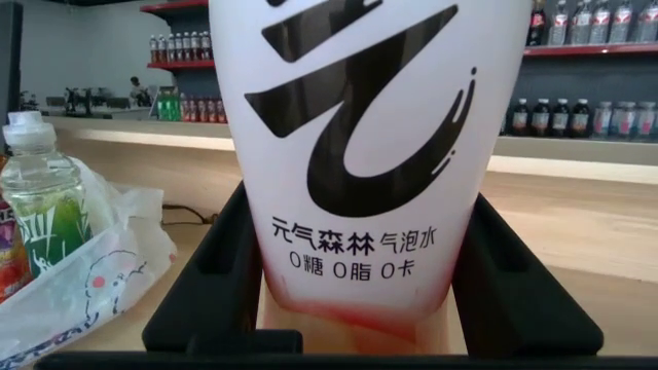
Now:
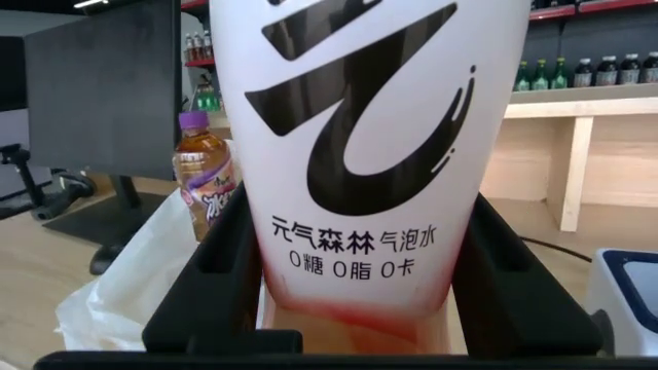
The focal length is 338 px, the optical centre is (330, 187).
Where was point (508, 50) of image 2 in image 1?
on the gripper
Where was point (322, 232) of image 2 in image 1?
moved
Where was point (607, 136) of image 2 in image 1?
hidden
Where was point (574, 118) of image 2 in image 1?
hidden
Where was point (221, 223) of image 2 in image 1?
on the gripper
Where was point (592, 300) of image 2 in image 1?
hidden
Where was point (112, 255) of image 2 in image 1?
out of view
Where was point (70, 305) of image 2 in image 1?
out of view
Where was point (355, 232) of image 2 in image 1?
moved
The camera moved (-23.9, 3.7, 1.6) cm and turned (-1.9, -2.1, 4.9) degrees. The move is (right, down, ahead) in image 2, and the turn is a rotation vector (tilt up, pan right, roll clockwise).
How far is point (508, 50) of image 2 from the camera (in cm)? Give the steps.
In image 1: it moves with the camera, so can't triangulate
Estimated depth ≈ 6.1 cm
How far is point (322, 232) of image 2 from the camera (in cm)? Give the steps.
In image 1: it moved, so can't triangulate
Estimated depth ≈ 7.4 cm
